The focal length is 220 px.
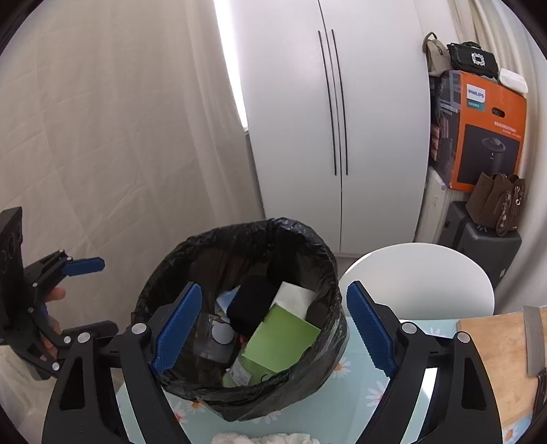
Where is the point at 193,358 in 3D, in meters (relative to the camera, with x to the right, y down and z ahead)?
(-0.117, 0.199, 0.252)

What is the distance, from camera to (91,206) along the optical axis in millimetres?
393

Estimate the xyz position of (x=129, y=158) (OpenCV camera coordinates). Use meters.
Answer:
(-0.407, -0.185, 0.494)

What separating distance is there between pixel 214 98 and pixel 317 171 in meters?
0.665

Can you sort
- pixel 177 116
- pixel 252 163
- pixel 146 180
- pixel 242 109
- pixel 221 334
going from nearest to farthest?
pixel 221 334, pixel 146 180, pixel 177 116, pixel 242 109, pixel 252 163

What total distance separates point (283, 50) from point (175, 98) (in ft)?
1.982

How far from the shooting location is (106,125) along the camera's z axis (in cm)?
39.9

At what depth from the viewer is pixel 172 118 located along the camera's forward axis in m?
0.619

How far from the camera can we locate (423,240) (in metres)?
1.046

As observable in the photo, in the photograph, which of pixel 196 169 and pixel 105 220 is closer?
pixel 105 220

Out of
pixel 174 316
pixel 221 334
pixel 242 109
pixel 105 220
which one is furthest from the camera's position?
pixel 242 109

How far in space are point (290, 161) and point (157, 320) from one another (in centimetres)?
116.9

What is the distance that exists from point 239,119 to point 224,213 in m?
0.527

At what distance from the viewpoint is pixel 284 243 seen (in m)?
0.286

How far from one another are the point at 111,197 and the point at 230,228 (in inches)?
15.70

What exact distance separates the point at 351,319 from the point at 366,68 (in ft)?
3.382

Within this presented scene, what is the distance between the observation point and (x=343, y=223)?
129.5cm

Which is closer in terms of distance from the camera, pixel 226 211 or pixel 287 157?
pixel 226 211

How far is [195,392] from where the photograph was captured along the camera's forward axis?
4.88 inches

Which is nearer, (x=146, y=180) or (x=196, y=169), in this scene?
(x=146, y=180)

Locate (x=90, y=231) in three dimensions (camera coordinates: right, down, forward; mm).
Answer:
(-455, 19, 393)

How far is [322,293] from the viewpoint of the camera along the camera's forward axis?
0.779ft

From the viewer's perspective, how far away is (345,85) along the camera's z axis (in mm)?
838
